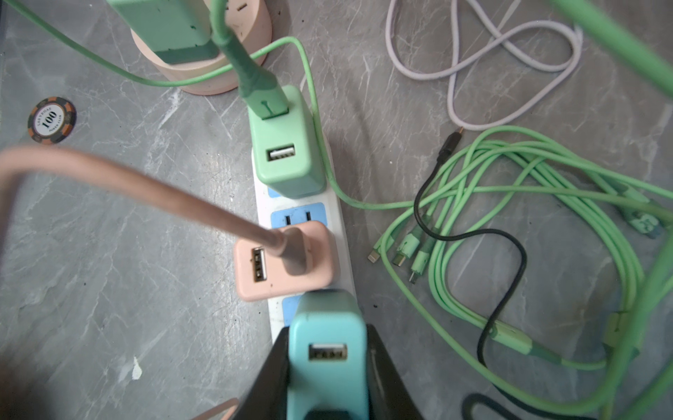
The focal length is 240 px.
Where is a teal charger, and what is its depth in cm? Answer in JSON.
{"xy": [328, 328], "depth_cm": 7.6}
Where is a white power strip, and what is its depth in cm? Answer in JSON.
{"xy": [272, 203], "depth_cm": 14.6}
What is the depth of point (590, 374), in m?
0.145
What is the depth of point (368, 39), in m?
0.192
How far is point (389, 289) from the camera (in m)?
0.161
